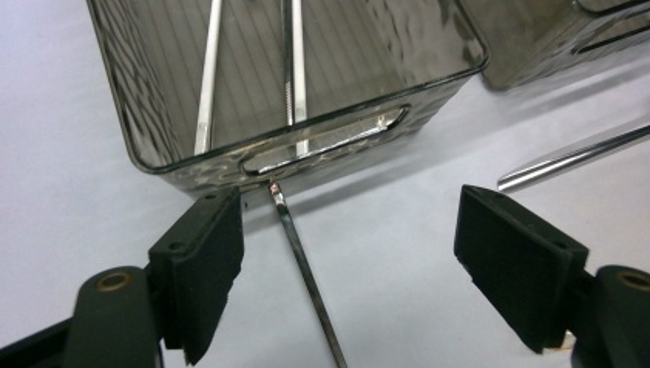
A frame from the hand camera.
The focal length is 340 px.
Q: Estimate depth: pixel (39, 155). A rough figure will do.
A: approx. 19 centimetres
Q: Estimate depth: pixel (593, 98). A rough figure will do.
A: approx. 24 centimetres
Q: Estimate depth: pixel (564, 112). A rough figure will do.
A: approx. 23 centimetres
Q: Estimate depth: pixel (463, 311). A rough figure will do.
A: approx. 19 centimetres
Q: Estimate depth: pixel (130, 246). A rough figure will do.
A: approx. 19 centimetres
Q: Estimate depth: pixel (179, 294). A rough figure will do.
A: approx. 6 centimetres
